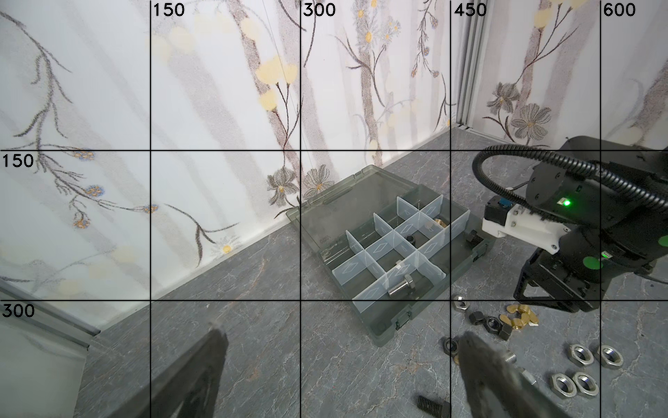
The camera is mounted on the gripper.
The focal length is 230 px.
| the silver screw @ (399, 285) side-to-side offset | 10.8 centimeters right. |
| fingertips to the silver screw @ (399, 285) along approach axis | 25.4 centimeters. |
